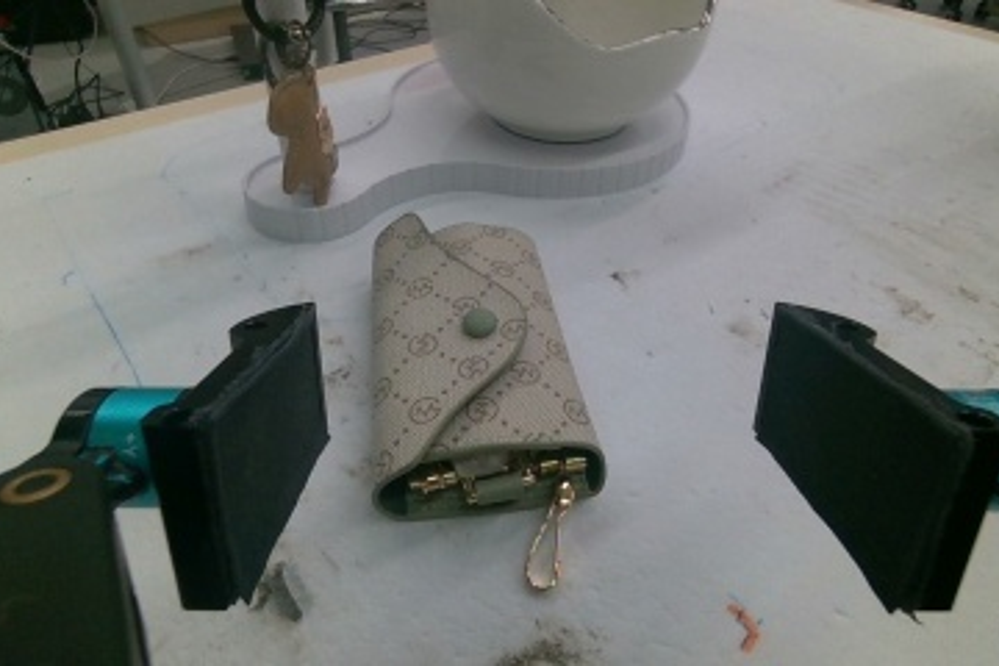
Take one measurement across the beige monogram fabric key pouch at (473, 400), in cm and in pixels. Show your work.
Actual size ~ 5.8 cm
Edges: (374, 402), (580, 399)
Size in pixels = sqrt((580 - 374)**2 + (402 - 399)**2) = 206 px
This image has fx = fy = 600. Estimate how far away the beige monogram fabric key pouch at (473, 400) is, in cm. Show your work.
Depth = focal length * actual size / size in pixels = 600 * 5.8 / 206 = 16.9 cm
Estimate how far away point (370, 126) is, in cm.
31.9
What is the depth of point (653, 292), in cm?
24.1
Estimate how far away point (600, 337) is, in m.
0.221
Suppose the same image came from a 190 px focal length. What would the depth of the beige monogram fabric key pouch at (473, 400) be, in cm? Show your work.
Depth = focal length * actual size / size in pixels = 190 * 5.8 / 206 = 5.3 cm
